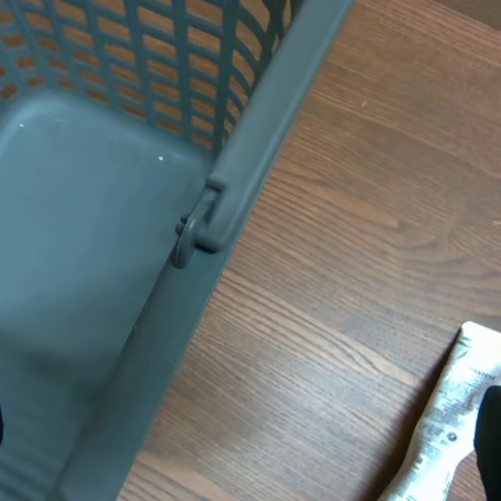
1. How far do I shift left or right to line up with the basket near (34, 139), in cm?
Left by 18.6 cm
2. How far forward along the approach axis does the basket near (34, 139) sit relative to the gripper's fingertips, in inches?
13.8 in
